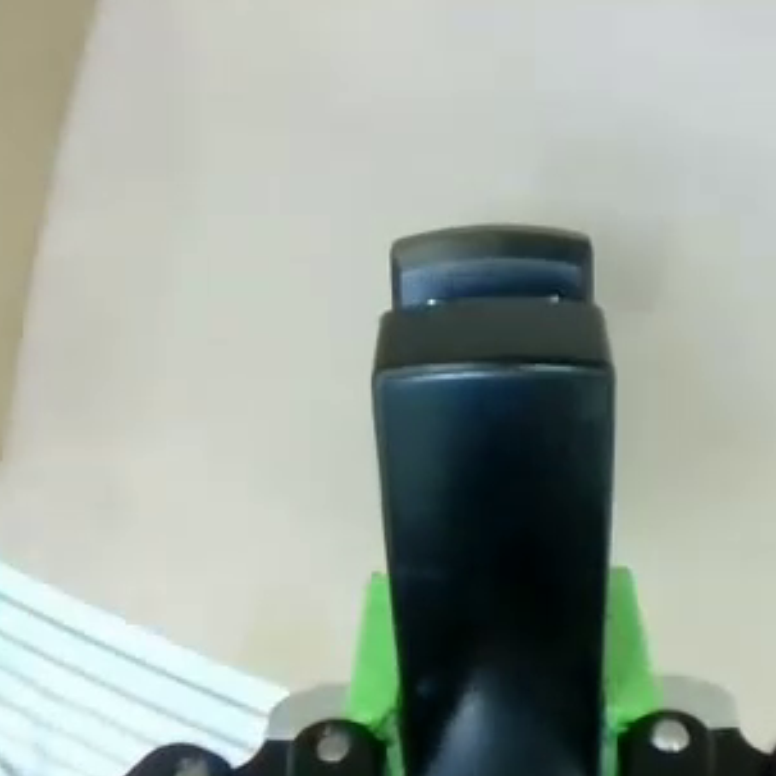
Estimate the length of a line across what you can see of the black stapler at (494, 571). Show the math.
Real size ≈ 2.6 cm
Edge pixels: (388, 571), (608, 571)
Size in the image = 608 - 388 = 220 px
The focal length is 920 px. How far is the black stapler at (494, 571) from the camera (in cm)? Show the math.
Distance = focal length · real size / size in the image = 920 · 2.6 / 220 = 10.9 cm
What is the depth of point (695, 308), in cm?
27.1
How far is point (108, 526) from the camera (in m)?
0.336
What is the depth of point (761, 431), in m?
0.276
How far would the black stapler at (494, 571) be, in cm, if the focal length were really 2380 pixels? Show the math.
Distance = focal length · real size / size in the image = 2380 · 2.6 / 220 = 28.1 cm
